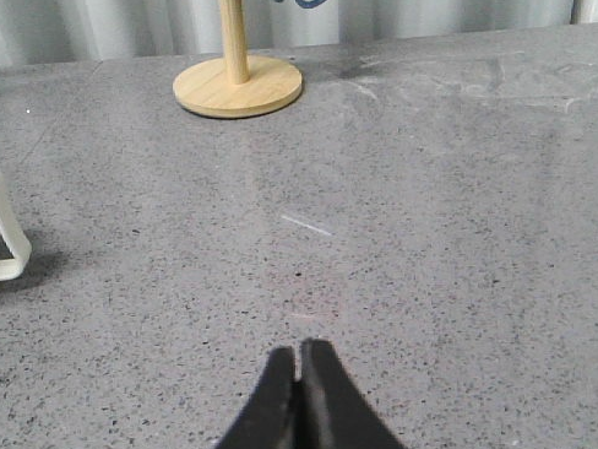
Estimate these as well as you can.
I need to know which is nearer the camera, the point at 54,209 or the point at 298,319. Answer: point at 298,319
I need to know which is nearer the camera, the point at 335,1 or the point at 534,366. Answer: point at 534,366
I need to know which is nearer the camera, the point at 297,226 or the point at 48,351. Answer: point at 48,351
